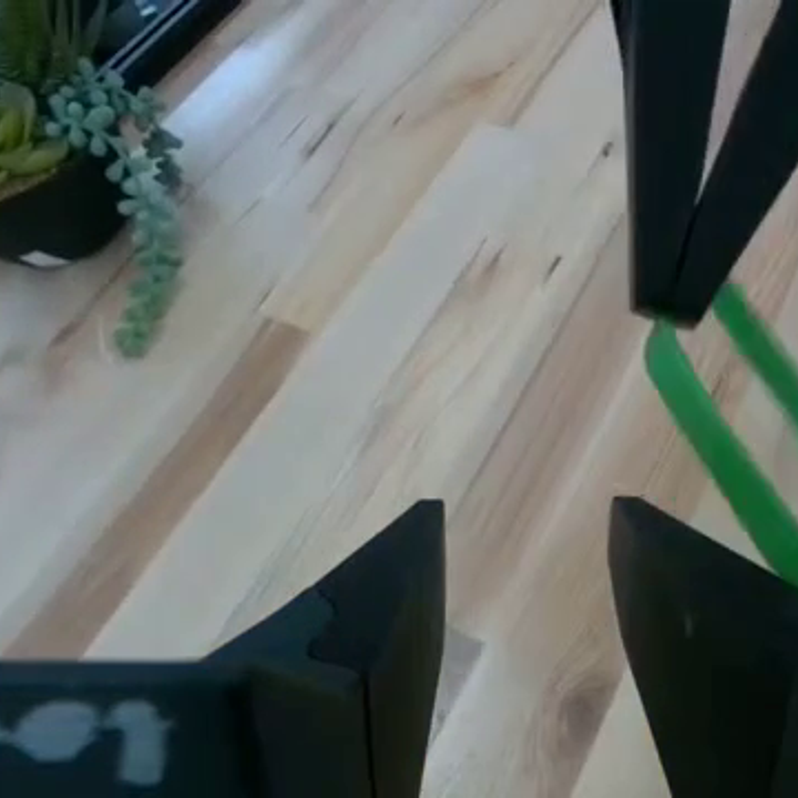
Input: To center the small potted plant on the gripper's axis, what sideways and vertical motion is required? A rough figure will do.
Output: 0.21 m to the left, then 0.05 m up
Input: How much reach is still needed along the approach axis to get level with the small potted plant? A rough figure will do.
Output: 0.25 m
